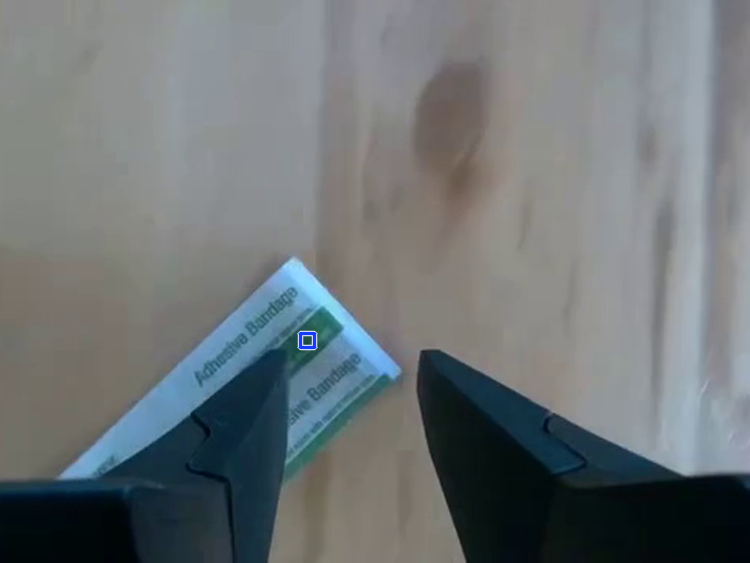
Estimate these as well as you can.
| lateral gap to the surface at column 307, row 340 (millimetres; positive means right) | -12 |
